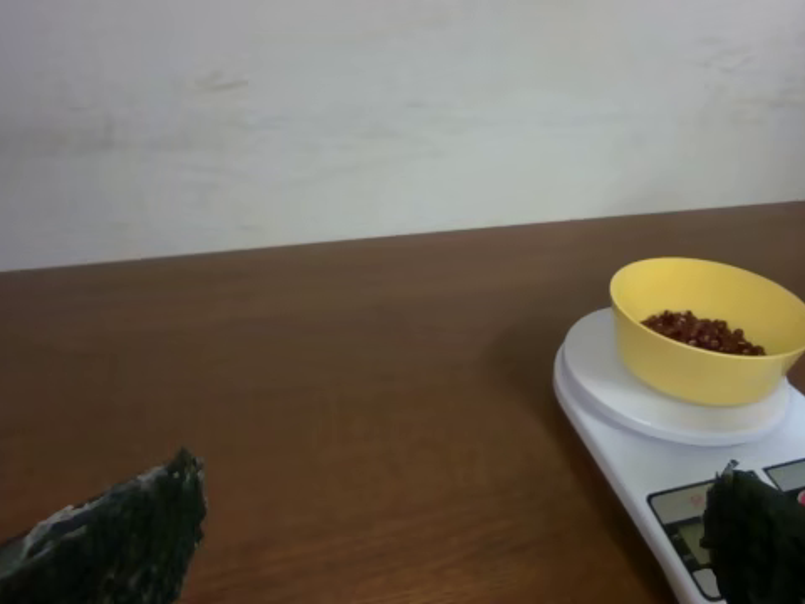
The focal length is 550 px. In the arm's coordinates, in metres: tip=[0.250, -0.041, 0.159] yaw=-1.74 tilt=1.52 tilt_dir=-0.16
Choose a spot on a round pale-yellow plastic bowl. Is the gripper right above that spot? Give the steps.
Round pale-yellow plastic bowl: at (661, 284)
Going straight down, the gripper lands: below the picture
Gap right in the picture ≈ 0.139 m
Gap up in the picture ≈ 0.278 m
Picture right, in the arm's axes = (cos(yaw), sin(yaw)) = (cos(-1.74), sin(-1.74)) = (-0.168, -0.986)
Picture up, in the arm's axes = (-sin(yaw), cos(yaw)) = (0.986, -0.168)
Move = gap right × picture right + gap up × picture up = 0.139 × (-0.168, -0.986) + 0.278 × (0.986, -0.168) = (0.251, -0.184) m
New position = tip + move = (0.250, -0.041) + (0.251, -0.184) = (0.501, -0.225) m
Distance to move = √(0.251² + (-0.184)²) = 0.311 m
Lined up (within 0.02 m)? 0.311 ≥ 0.02, so no
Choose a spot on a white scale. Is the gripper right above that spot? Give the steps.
White scale: at (666, 442)
Going straight down, the gripper lands: below the picture
Gap right in the picture ≈ 0.116 m
Gap up in the picture ≈ 0.169 m
Picture right, in the arm's axes = (cos(yaw), sin(yaw)) = (cos(-1.74), sin(-1.74)) = (-0.168, -0.986)
Picture up, in the arm's axes = (-sin(yaw), cos(yaw)) = (0.986, -0.168)
Move = gap right × picture right + gap up × picture up = 0.116 × (-0.168, -0.986) + 0.169 × (0.986, -0.168) = (0.147, -0.143) m
New position = tip + move = (0.250, -0.041) + (0.147, -0.143) = (0.397, -0.184) m
Distance to move = √(0.147² + (-0.143)²) = 0.205 m
Lined up (within 0.02 m)? 0.205 ≥ 0.02, so no
